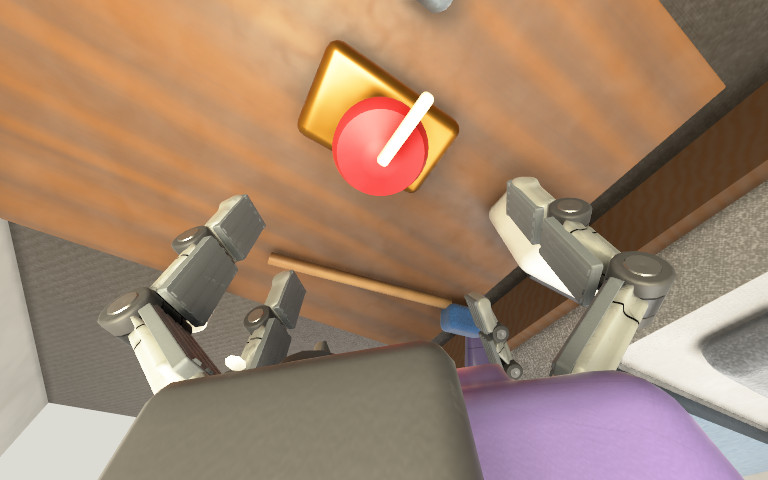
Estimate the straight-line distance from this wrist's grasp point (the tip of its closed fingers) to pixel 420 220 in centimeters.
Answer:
18.3

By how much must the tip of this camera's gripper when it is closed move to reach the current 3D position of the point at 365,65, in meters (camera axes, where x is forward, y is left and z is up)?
(0.059, 0.016, 0.125)

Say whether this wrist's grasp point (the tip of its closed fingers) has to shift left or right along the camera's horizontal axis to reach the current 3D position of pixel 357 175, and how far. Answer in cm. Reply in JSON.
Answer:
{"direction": "left", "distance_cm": 2.1}

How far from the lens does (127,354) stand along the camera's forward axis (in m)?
1.817

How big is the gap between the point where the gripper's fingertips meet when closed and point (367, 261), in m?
0.218

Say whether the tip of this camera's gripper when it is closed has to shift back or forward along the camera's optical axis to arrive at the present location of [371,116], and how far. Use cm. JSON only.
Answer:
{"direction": "forward", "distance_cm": 1.8}

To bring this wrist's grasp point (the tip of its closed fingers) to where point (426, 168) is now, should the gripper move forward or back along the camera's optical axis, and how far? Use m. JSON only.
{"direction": "forward", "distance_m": 0.107}

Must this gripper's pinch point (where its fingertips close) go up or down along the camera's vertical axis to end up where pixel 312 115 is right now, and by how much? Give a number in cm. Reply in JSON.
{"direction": "up", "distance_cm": 9.5}

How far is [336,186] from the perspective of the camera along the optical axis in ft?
0.991

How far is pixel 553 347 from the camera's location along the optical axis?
119.9 centimetres

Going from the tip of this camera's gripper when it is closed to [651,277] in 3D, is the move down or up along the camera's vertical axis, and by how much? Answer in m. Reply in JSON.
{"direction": "down", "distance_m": 0.020}

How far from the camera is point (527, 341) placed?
1.316 meters

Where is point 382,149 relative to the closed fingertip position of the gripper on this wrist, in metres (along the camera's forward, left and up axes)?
(0.022, 0.003, 0.049)

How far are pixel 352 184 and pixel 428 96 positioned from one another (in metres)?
0.078

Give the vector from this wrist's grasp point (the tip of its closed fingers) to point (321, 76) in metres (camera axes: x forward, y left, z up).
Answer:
(0.061, 0.051, 0.118)

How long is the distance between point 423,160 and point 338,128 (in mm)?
61

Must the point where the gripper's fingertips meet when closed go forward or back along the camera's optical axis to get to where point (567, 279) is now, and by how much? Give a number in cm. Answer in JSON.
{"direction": "back", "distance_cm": 5.0}

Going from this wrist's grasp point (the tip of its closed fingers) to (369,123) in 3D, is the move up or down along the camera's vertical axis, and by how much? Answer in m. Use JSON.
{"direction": "up", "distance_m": 0.064}

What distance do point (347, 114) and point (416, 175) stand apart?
0.061 meters

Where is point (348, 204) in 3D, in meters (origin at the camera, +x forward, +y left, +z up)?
(0.316, 0.041, 0.041)
